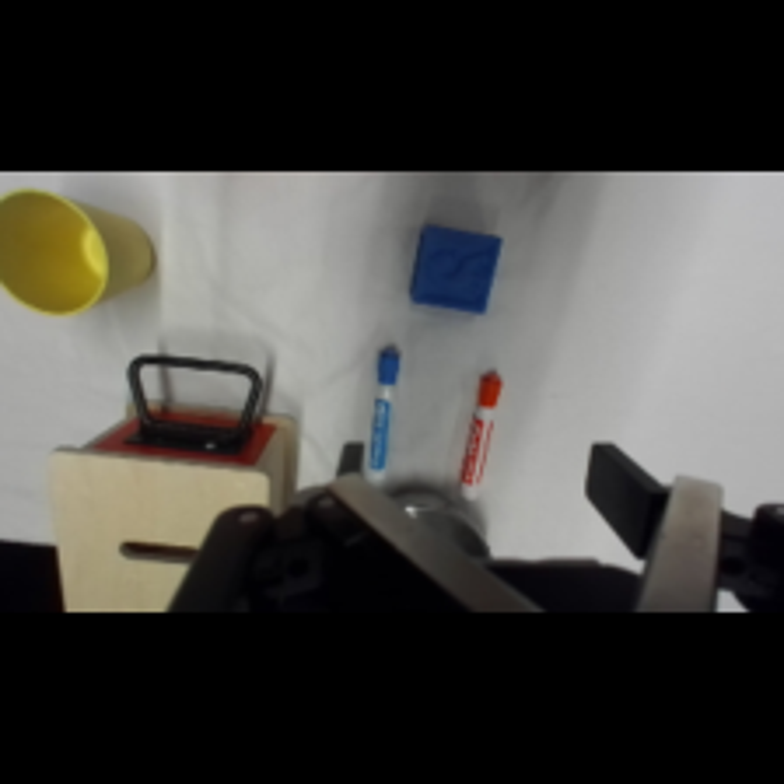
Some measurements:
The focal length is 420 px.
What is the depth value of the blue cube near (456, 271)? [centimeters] 30.1 cm
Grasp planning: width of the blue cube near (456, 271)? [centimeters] 5.3 cm
